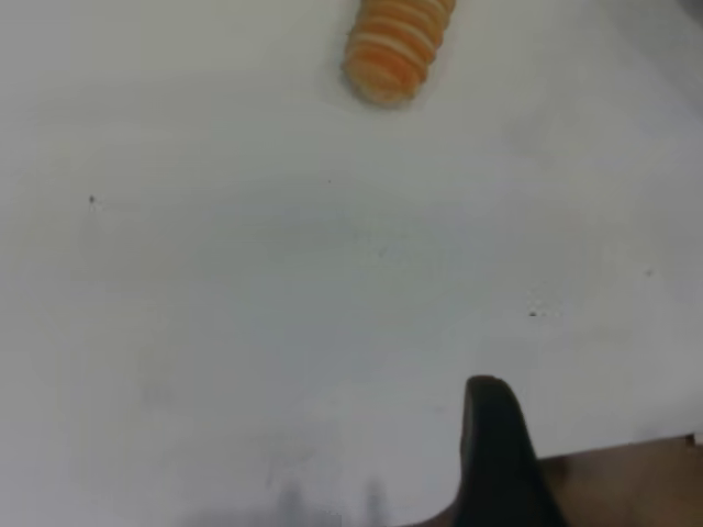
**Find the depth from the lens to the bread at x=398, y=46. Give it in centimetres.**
around 45.1 centimetres

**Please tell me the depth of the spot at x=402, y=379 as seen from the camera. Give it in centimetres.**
around 42.5 centimetres

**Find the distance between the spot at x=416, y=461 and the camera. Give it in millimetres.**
around 409 millimetres

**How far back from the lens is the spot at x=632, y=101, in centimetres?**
around 50.5 centimetres

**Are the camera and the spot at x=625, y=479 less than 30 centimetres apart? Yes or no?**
no

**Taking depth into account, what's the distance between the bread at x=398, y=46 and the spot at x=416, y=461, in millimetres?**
around 269 millimetres

